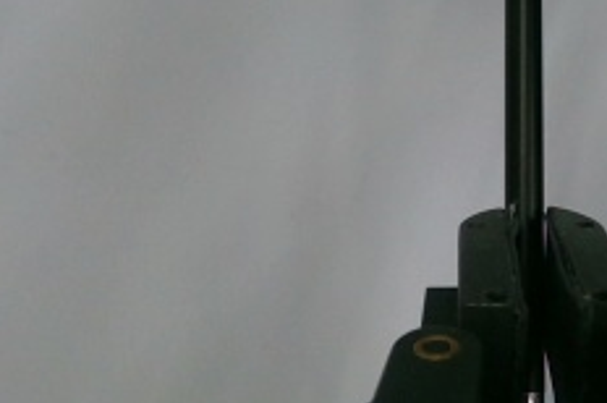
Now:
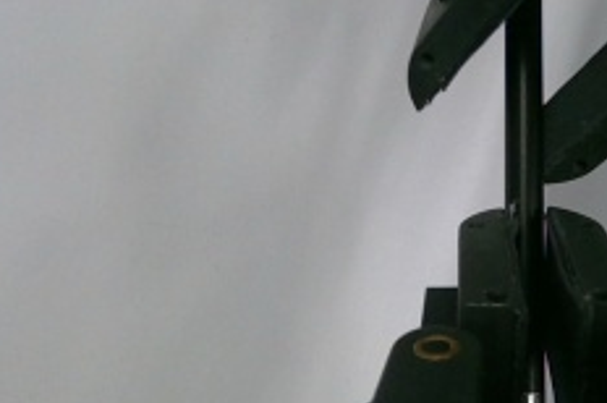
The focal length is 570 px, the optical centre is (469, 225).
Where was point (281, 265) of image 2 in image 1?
[364, 209]
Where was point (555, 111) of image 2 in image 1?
moved
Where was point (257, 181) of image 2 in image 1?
[343, 125]
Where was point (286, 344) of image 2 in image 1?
[367, 288]
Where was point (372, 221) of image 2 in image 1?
[458, 169]
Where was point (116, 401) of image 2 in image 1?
[196, 336]
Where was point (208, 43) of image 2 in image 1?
out of view
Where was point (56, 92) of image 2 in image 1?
[150, 32]
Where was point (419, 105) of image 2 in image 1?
moved
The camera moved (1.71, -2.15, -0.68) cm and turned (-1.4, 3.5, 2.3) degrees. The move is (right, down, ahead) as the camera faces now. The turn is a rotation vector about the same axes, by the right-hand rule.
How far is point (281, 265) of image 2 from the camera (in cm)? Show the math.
In image 1: (364, 209)
Lens distortion: small
Corrected for the turn = (364, 209) rotated by (1.4, -3.5, -2.3) degrees = (327, 200)
Parallax in y = 200 - 265 = -65 px
Pixels from centre = 200 - 225 = -25 px
Depth = (focal length × move down - pixels from centre × move ahead) / parallax = (570 × (-2.15) - (-25) × (-0.68)) / (-65) = (-1225.5 - 17) / (-65) = -1242.5 / (-65) = 19.1 cm
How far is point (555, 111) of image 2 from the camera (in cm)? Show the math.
In image 1: it moved, so can't triangulate
Depth ≈ 13.1 cm
